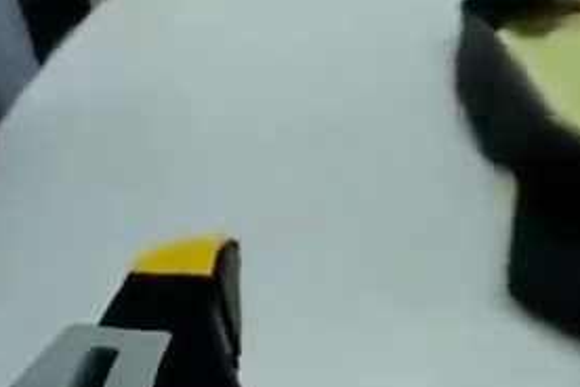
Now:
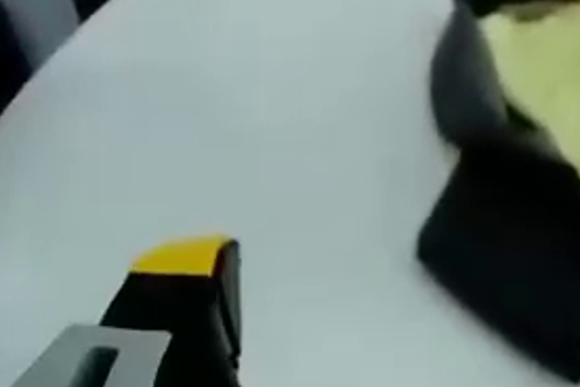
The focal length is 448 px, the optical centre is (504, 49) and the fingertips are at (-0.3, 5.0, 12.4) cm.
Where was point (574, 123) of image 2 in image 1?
out of view
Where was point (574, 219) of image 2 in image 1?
out of view
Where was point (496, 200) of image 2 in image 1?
[571, 220]
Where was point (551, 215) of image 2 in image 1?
out of view
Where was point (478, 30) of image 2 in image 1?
[501, 45]
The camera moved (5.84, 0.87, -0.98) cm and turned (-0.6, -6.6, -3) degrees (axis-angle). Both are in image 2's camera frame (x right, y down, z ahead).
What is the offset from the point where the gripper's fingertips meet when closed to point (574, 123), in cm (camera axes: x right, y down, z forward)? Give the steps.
Match in image 1: out of view, so can't triangulate
Depth by eye: about 29.5 cm
Right of the camera = (x - centre x) * depth / focal length = (574 - 504) * 29.5 / 448 = 4.6 cm
Down from the camera = (y - centre y) * depth / focal length = (123 - 49) * 29.5 / 448 = 4.9 cm
From the fingertips = (right, down, depth) - fingertips = (4.6, 4.9, 29.5) - (-0.3, 5.0, 12.4) = (4.9, -0.1, 17.1) cm
Would the fingertips close on that exact spot? no
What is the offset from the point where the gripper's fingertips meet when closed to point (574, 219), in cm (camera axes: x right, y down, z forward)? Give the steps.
Match in image 1: out of view, so can't triangulate
Depth by eye: about 20.0 cm
Right of the camera: about 3.4 cm
Down from the camera: about 8.1 cm
From the fingertips = (right, down, depth) - fingertips = (3.4, 8.1, 20.0) - (-0.3, 5.0, 12.4) = (3.7, 3.1, 7.6) cm
Would the fingertips close on that exact spot? no
